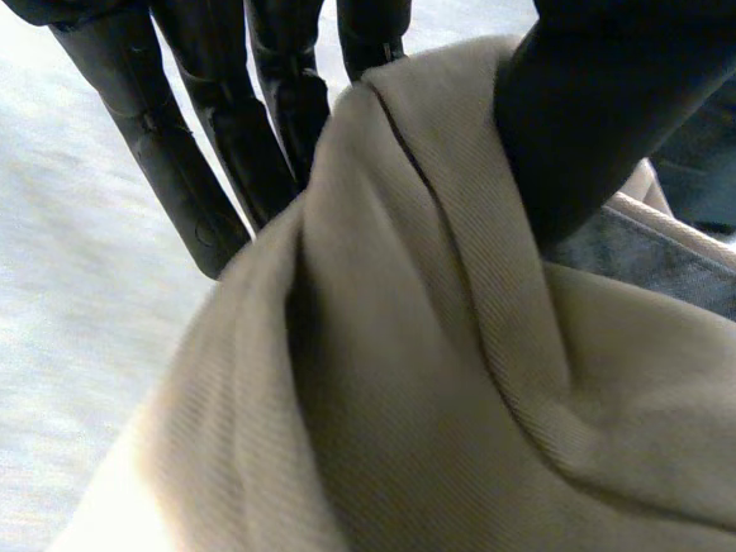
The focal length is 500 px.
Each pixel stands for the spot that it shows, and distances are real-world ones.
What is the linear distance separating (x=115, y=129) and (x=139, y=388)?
0.31m

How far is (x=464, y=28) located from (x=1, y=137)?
30.98 inches

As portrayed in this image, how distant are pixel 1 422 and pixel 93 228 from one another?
0.22m

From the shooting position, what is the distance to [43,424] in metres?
0.51

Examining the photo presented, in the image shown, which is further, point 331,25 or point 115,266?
point 331,25

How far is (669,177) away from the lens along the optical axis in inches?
17.80

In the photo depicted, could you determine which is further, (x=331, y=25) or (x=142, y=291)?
(x=331, y=25)

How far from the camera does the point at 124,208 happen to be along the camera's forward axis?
23.06 inches

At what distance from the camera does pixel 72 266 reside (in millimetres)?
548

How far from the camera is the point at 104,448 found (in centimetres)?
54.0

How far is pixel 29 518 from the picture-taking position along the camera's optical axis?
49.7 cm

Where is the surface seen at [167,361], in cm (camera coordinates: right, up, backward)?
(-23.9, -10.2, -58.7)

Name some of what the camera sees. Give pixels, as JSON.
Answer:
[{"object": "beige garment", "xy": [435, 384]}]

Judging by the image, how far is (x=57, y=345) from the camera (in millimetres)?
530

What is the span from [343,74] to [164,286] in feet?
1.42

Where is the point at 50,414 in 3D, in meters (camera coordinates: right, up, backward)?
(-0.338, -0.148, -0.518)

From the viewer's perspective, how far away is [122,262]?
57.6cm
